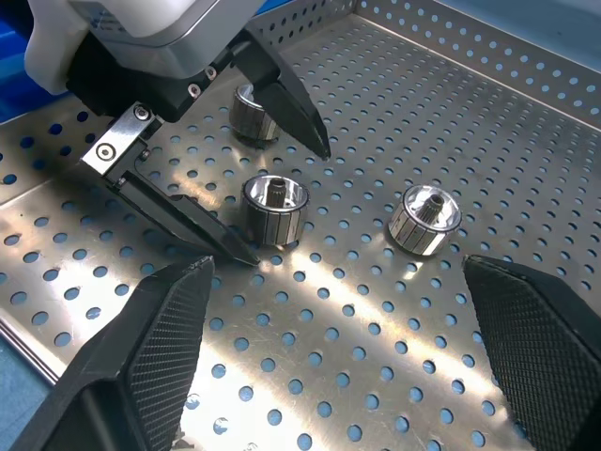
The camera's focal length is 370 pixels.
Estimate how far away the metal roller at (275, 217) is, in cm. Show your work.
True size ~ 3.7 cm
Opposite edges: (275, 176), (275, 244)
Apparent size = 244 - 176 = 68 px
Depth = focal length * true size / apparent size = 370 * 3.7 / 68 = 20.1 cm
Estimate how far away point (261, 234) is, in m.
0.195
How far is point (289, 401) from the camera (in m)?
0.162
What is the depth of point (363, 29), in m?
0.395
